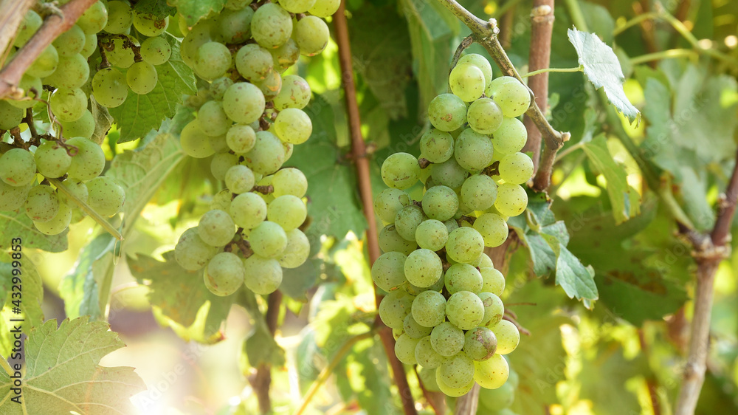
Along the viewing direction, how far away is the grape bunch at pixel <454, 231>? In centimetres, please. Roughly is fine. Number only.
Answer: 33
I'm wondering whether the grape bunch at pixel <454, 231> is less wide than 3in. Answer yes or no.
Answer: yes
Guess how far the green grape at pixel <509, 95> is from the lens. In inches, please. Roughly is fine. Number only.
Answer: 13
